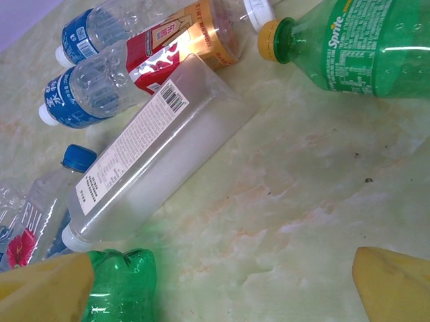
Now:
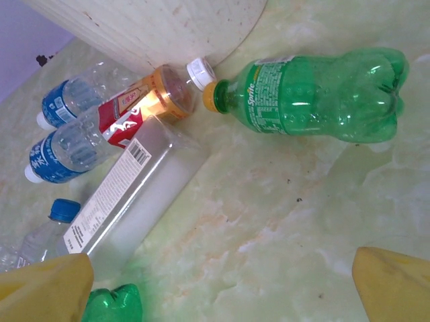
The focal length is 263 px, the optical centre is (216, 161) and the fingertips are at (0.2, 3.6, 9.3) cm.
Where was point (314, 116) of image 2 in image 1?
[425, 67]
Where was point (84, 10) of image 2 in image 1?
out of view
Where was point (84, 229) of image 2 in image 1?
[99, 181]
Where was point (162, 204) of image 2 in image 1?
[191, 165]
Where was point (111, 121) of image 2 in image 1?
[142, 58]
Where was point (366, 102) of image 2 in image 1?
out of view
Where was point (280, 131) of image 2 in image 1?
[363, 88]
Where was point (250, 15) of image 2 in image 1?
out of view
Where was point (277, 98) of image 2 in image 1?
[377, 37]
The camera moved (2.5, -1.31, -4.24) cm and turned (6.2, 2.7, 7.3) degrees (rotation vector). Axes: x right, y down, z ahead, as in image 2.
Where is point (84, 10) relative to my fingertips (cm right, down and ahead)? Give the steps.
Match in image 1: out of view, so can't triangulate
Depth by eye ≈ 20.5 cm
Right of the camera ≈ -10.5 cm
Down from the camera ≈ -12.0 cm
From the fingertips = (right, down, depth) - fingertips = (-10.5, -12.0, 20.5) - (0.2, 3.6, 9.3) = (-10.7, -15.6, 11.2) cm
Would closing now pinch that exact spot? no
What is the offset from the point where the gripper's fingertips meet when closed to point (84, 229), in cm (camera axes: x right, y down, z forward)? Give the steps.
Match in image 1: (99, 181)
Lens distortion: small
Corrected for the turn = (99, 181) rotated by (-6.2, -2.7, -7.3) degrees = (87, 227)
Parallax in x = 87 - 84 = 3 px, too small to triangulate
Depth by eye ≈ 24.4 cm
Right of the camera ≈ -12.5 cm
Down from the camera ≈ 6.4 cm
From the fingertips = (right, down, depth) - fingertips = (-12.5, 6.4, 24.4) - (0.2, 3.6, 9.3) = (-12.7, 2.8, 15.1) cm
Would closing now pinch that exact spot? no
